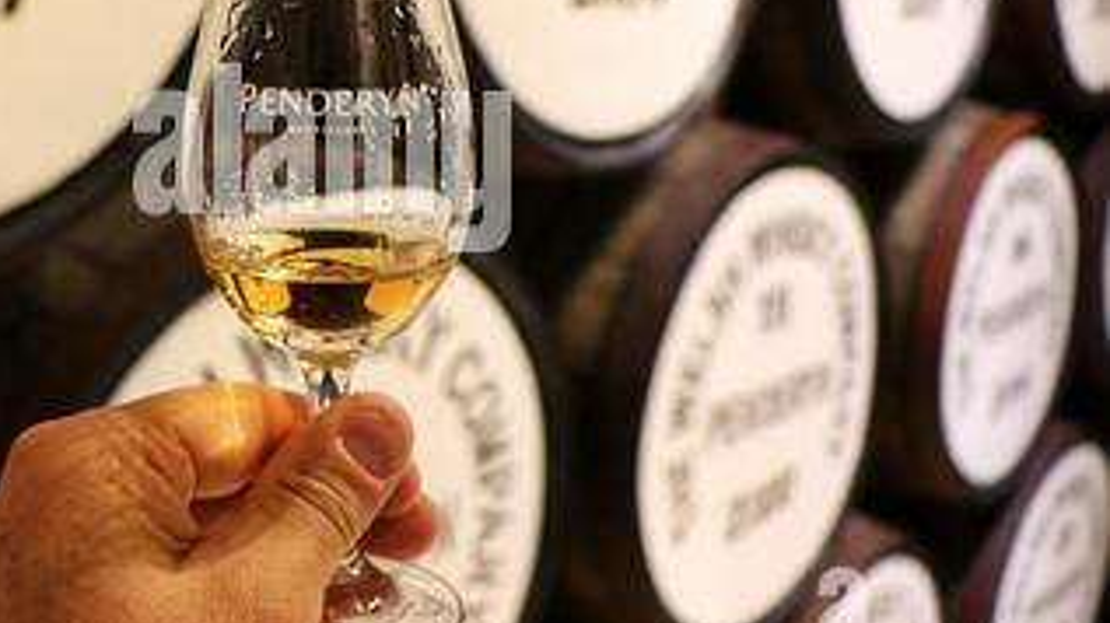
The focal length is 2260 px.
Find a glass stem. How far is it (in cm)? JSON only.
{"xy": [355, 565], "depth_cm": 47.0}
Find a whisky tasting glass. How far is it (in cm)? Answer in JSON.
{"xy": [334, 187], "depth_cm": 44.4}
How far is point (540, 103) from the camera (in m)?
0.607
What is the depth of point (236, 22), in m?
0.443
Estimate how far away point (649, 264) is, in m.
0.674
